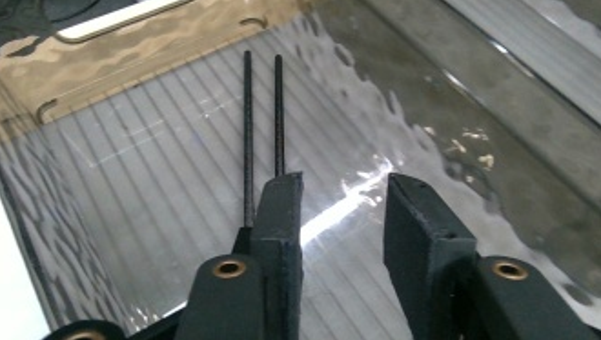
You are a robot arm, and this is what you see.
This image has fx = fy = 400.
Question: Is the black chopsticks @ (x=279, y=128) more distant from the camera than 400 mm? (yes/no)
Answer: no

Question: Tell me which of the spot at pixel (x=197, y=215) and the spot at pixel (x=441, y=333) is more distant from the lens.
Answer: spot at pixel (x=197, y=215)

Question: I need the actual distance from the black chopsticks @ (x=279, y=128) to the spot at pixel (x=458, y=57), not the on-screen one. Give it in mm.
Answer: 100

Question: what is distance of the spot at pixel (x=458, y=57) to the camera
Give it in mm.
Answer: 180

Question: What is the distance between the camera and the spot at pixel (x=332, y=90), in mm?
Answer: 232

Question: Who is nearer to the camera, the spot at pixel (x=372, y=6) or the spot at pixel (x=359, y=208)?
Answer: spot at pixel (x=372, y=6)

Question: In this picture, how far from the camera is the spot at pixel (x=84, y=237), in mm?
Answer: 190

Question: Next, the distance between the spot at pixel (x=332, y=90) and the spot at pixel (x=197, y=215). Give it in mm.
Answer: 104

